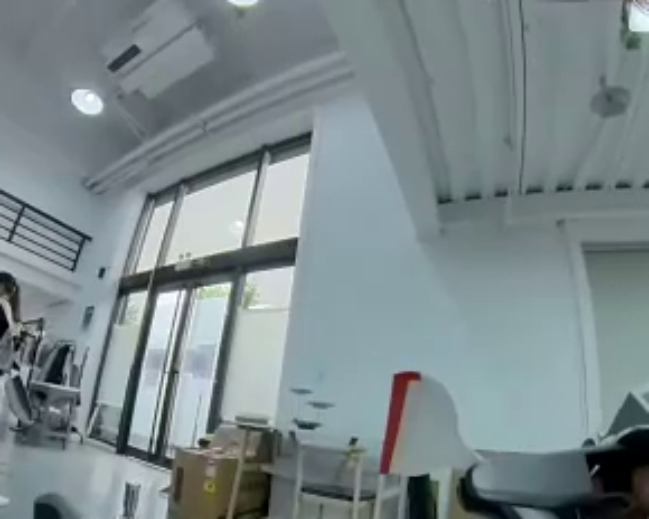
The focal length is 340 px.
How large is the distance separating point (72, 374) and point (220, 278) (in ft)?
8.70

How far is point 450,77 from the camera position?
71.02 inches

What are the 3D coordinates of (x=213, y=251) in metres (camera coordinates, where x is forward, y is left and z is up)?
(4.321, 1.439, 0.135)

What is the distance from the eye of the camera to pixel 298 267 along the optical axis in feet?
10.48

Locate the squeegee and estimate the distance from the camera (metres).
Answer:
(424, 432), 0.201 metres

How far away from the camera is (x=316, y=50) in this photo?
13.742 ft

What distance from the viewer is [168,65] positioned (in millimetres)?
4236

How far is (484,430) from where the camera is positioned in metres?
1.95

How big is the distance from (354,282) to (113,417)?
147.14 inches

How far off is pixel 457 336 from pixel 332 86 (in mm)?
3330

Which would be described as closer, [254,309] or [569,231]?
[569,231]

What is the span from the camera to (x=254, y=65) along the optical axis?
442.3 centimetres

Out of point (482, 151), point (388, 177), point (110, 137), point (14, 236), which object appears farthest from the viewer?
point (110, 137)

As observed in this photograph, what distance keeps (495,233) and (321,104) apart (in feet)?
9.12

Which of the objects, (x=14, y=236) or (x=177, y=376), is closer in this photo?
(x=177, y=376)

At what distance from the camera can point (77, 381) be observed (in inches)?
147.71

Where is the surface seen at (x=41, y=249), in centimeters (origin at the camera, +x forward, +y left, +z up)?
(464.3, 469.9, 41.6)

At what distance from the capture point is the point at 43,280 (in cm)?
452.7
